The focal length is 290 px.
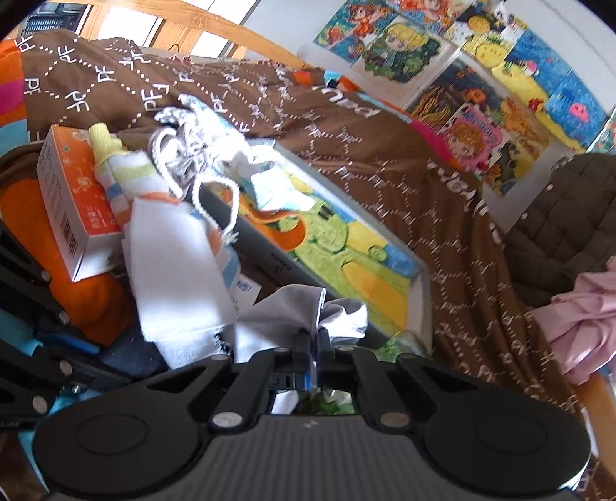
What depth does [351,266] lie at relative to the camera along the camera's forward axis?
1.264 ft

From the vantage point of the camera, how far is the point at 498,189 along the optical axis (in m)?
0.927

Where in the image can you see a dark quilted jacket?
[565, 215]

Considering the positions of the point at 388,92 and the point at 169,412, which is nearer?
the point at 169,412

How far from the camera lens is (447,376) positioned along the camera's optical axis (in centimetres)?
7.3

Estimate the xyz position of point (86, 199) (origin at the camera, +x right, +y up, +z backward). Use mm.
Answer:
(-143, 44, -136)

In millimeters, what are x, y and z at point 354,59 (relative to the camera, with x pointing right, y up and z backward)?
(184, 900, -982)

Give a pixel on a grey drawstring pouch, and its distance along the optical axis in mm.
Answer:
[181,154], 177 mm

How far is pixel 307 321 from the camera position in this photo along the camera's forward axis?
130 mm

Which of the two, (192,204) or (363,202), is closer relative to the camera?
(192,204)

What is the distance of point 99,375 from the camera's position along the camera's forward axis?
107mm

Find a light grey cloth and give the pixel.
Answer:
[285, 312]

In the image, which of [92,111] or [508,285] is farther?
[508,285]

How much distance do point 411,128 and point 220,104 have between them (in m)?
0.521

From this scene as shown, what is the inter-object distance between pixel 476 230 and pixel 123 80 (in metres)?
0.689

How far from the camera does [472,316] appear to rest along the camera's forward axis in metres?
0.429

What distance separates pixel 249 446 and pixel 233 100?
0.504m

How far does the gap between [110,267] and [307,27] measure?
4.650 ft

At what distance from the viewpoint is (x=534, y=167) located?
0.824 meters

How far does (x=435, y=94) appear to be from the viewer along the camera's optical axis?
35.72 inches

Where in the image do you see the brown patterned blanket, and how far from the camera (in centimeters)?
(385, 147), 61.0 centimeters
